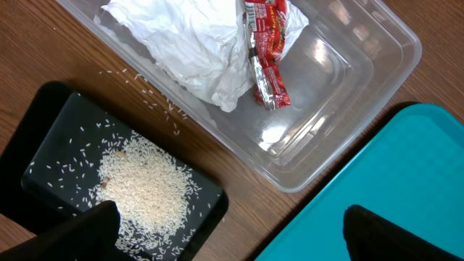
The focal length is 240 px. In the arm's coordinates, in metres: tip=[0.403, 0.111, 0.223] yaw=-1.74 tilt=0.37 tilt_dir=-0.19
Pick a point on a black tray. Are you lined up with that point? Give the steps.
Black tray: at (61, 112)
Spot straight below the gripper: (230, 142)
Error right in the picture ≈ -0.230 m
Error up in the picture ≈ 0.038 m
Picture right, in the arm's axes = (cos(yaw), sin(yaw)) = (cos(-1.74), sin(-1.74)) = (-0.168, -0.986)
Picture up, in the arm's axes = (-sin(yaw), cos(yaw)) = (0.986, -0.168)
Move = error right * picture right + error up * picture up = -0.230 * (-0.168, -0.986) + 0.038 * (0.986, -0.168) = (0.076, 0.220) m
Goal = tip + move = (0.403, 0.111) + (0.076, 0.220) = (0.479, 0.331) m
Length of the move = sqrt(0.076^2 + 0.220^2) = 0.233 m
Lined up (within 0.02 m)? 0.233 >= 0.02, so no
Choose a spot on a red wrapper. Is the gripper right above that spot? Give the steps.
Red wrapper: at (266, 11)
Spot straight below the gripper: (230, 142)
Error right in the picture ≈ 0.036 m
Error up in the picture ≈ 0.147 m
Picture right, in the arm's axes = (cos(yaw), sin(yaw)) = (cos(-1.74), sin(-1.74)) = (-0.168, -0.986)
Picture up, in the arm's axes = (-sin(yaw), cos(yaw)) = (0.986, -0.168)
Move = error right * picture right + error up * picture up = 0.036 * (-0.168, -0.986) + 0.147 * (0.986, -0.168) = (0.139, -0.060) m
Goal = tip + move = (0.403, 0.111) + (0.139, -0.060) = (0.542, 0.051) m
Length of the move = sqrt(0.139^2 + (-0.060)^2) = 0.151 m
Lined up (within 0.02 m)? 0.151 >= 0.02, so no
